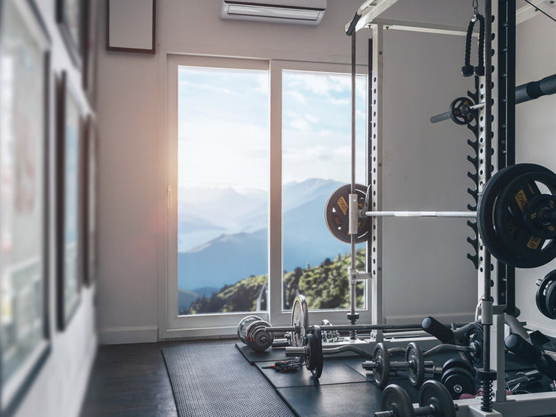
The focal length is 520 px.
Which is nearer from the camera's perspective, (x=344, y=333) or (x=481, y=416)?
(x=481, y=416)

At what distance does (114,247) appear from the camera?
12.0 inches

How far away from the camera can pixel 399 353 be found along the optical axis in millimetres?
2580

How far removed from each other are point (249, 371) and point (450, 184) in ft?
6.28

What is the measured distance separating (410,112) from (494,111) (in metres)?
1.73

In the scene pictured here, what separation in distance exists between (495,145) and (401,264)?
1.79m

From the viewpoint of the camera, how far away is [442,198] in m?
3.48

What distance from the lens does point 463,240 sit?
354 centimetres

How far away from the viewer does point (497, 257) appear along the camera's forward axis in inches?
60.7

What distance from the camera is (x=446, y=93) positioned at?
11.5 feet

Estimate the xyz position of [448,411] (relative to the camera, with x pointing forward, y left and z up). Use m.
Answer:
(1.59, -0.51, -0.61)

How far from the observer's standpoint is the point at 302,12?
3.10m

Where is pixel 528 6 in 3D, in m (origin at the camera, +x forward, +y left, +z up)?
(2.47, -1.17, 0.94)

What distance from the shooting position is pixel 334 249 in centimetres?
449

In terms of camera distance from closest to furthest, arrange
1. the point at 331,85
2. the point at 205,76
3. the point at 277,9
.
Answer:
the point at 205,76 → the point at 277,9 → the point at 331,85

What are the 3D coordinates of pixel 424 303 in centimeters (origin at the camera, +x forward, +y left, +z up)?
(346, -96, -62)

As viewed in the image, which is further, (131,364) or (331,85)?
(331,85)

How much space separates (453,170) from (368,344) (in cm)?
147

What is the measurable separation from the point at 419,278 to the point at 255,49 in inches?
70.7

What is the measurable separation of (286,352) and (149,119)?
2.07m

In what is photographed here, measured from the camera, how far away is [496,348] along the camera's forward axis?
67.4 inches

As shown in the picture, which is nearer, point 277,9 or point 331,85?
point 277,9

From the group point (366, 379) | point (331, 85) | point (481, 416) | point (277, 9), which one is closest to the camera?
point (481, 416)
